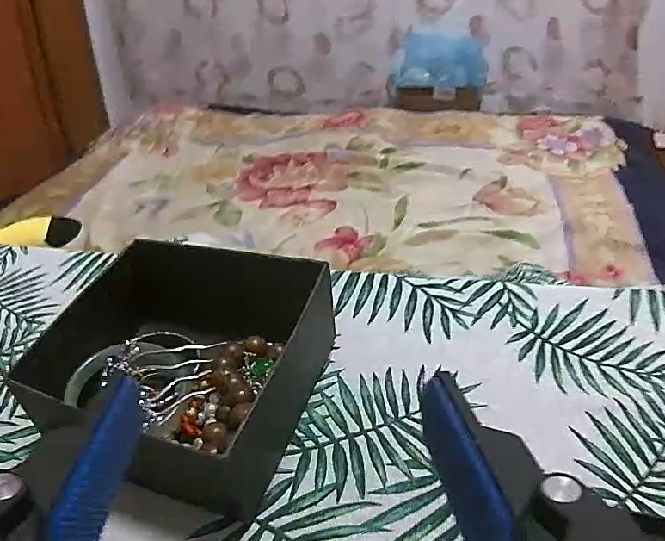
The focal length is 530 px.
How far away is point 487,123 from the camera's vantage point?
1.310m

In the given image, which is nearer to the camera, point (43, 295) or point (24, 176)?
point (43, 295)

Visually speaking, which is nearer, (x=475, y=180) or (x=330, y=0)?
(x=475, y=180)

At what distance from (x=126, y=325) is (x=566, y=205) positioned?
2.994 feet

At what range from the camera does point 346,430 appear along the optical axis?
261mm

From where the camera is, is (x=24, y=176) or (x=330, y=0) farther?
(x=330, y=0)

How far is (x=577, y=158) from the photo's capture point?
1.147 meters

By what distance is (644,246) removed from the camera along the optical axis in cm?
85.3

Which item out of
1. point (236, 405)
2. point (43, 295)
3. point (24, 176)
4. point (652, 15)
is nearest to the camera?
point (236, 405)

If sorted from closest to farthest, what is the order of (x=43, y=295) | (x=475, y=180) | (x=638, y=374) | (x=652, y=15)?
(x=638, y=374)
(x=43, y=295)
(x=475, y=180)
(x=652, y=15)

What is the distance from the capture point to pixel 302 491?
233mm

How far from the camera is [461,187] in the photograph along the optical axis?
3.496 ft

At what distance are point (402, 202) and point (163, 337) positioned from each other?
2.584ft

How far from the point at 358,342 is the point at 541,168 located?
3.177 ft

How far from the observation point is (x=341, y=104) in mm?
2106

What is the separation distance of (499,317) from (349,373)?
102 millimetres

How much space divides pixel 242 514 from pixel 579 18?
203.6 cm

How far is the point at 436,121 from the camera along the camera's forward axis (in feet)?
4.368

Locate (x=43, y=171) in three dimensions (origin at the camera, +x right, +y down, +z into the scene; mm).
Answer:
(-782, -268, 1271)

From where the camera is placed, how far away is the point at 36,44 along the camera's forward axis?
1161 mm

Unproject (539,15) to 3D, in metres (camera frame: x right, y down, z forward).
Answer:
(0.799, -0.938, 1.717)

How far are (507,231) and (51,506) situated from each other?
3.051 ft

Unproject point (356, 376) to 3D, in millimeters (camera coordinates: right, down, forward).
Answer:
(14, 59, 290)
